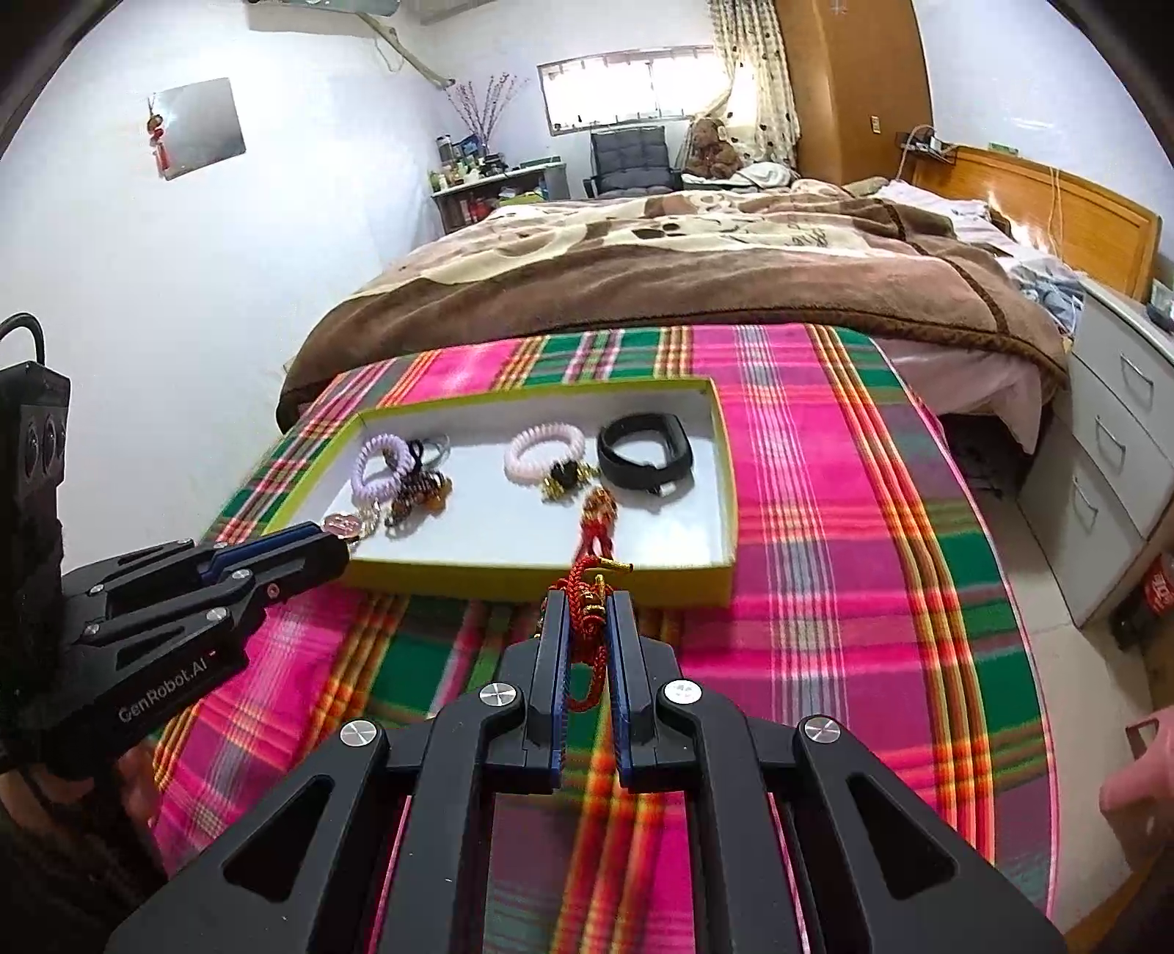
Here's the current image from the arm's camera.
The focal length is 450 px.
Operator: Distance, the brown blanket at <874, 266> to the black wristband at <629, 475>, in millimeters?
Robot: 778 millimeters
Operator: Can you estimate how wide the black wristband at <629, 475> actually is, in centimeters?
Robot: 5.4 centimeters
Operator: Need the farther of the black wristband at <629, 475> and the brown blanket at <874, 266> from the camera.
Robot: The brown blanket
